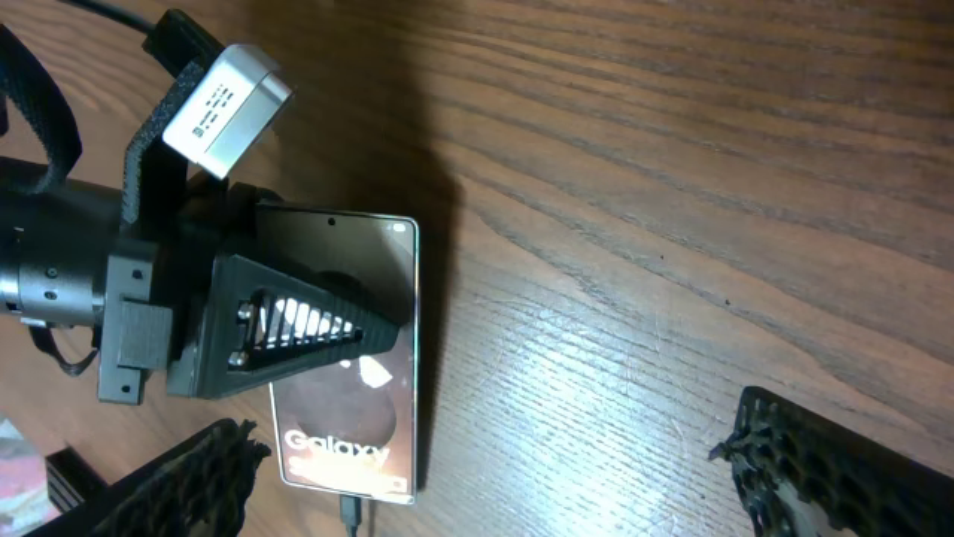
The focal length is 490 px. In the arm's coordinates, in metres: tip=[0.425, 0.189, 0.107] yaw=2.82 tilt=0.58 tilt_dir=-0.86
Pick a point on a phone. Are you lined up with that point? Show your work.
Phone: pixel (346, 403)
Where the gripper would land: (615, 319)
Gap right in the picture ≈ -0.124 m
Gap up in the picture ≈ -0.055 m
Picture right, in the arm's axes = (cos(yaw), sin(yaw)) = (cos(2.82), sin(2.82)) = (-0.949, 0.316)
Picture up, in the arm's axes = (-sin(yaw), cos(yaw)) = (-0.316, -0.949)
Move = gap right · picture right + gap up · picture up = -0.124 · (-0.949, 0.316) + (-0.055) · (-0.316, -0.949) = (0.135, 0.013) m
Target = tip + move = (0.425, 0.189) + (0.135, 0.013) = (0.560, 0.202) m
Length of the move = √(0.135² + 0.013²) = 0.136 m
Lined up (within 0.02 m)? 0.136 ≥ 0.02, so no
